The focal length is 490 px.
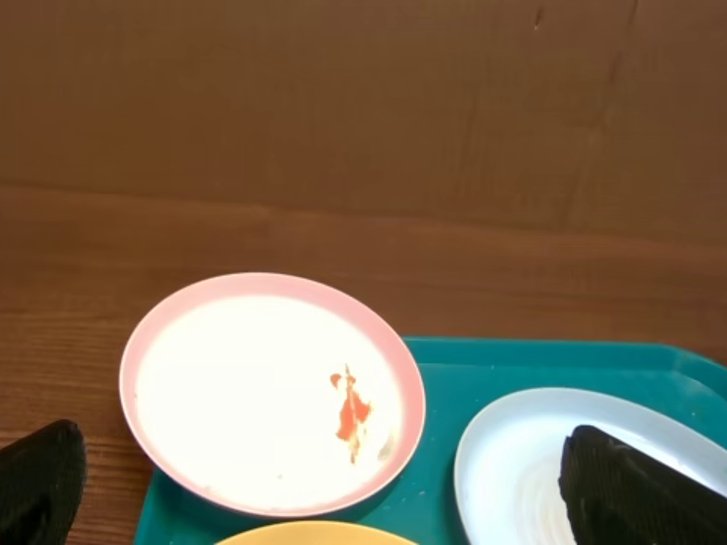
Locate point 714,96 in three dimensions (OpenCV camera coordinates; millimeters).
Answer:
(397, -201, 588)

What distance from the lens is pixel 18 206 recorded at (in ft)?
1.693

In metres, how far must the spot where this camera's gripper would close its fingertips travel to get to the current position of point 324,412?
0.220

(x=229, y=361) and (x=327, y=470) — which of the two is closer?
(x=327, y=470)

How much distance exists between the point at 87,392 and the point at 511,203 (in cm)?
51.8

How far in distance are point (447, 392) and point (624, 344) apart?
0.156 meters

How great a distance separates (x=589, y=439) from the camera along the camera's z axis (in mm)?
92

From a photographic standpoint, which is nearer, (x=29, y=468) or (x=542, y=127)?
(x=29, y=468)

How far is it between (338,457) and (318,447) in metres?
0.013

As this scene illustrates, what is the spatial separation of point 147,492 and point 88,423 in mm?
84

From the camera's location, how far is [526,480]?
288mm

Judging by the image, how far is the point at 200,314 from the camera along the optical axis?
325 mm

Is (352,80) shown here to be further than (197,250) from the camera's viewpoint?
Yes

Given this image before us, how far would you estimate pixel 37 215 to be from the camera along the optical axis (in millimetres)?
504

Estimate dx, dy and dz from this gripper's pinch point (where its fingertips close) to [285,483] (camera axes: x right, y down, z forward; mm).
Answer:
(-34, 80, 166)

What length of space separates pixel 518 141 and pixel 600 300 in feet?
0.706

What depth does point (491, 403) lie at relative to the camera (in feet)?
1.024

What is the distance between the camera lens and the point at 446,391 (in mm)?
350

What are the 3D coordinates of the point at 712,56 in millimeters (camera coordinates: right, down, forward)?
(381, -237, 566)

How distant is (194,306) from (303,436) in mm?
113

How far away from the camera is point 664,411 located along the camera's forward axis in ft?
1.186

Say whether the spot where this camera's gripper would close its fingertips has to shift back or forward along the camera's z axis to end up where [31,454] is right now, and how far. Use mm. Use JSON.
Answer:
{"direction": "back", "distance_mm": 21}

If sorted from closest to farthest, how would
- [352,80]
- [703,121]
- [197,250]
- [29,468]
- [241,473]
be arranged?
1. [29,468]
2. [241,473]
3. [197,250]
4. [352,80]
5. [703,121]

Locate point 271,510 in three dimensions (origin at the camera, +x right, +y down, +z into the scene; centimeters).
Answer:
(-4.7, 12.1, 24.5)

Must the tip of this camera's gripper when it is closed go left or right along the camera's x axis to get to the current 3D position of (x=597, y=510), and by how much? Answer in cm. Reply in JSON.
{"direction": "right", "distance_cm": 4.9}

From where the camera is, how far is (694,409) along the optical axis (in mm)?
366

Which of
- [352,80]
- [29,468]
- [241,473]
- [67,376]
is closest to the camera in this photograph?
[29,468]
